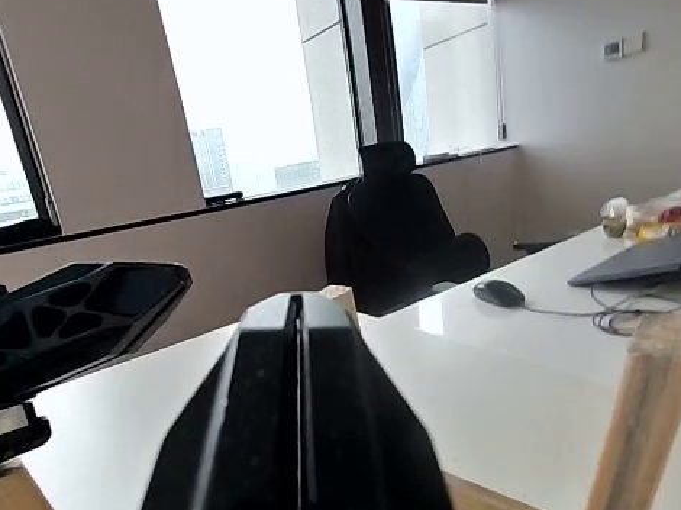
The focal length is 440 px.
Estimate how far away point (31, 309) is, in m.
0.147
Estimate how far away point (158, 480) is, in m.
0.060
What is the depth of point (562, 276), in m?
0.859
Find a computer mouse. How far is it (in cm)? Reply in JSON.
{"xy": [500, 293], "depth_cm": 79.9}
